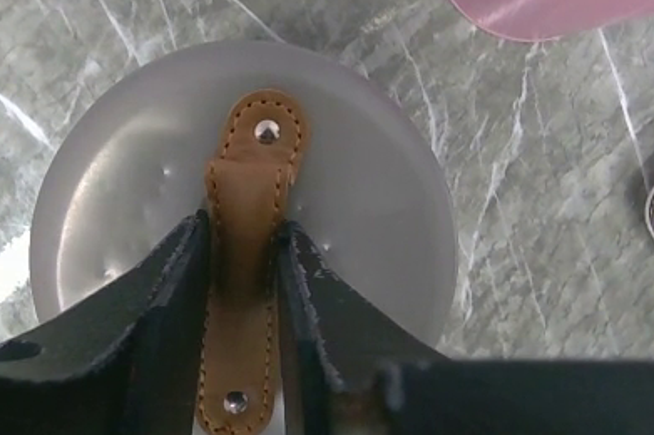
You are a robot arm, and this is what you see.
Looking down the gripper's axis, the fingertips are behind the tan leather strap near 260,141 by 1.5 cm.
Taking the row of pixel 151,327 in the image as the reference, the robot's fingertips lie above it.
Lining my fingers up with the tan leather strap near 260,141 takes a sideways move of 0.4 cm to the right.
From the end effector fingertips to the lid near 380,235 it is 3.4 cm.
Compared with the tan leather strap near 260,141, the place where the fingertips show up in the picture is lower.
